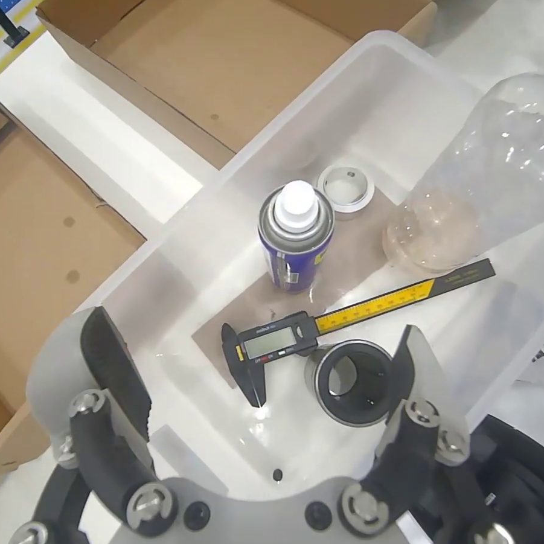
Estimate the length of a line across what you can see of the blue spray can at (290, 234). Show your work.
Actual size ≈ 4.2 cm
Edges: (258, 220), (326, 250)
Size in pixels = √((326 − 258)² + (250 − 220)²) = 74 px
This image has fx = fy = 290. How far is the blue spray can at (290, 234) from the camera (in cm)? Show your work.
Depth = focal length × actual size ÷ size in pixels = 290 × 4.2 ÷ 74 = 16.5 cm
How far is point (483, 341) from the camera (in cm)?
22.8
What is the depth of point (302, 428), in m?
0.235
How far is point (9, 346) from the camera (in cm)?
26.7
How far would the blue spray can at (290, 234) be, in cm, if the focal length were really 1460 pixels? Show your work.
Depth = focal length × actual size ÷ size in pixels = 1460 × 4.2 ÷ 74 = 82.9 cm
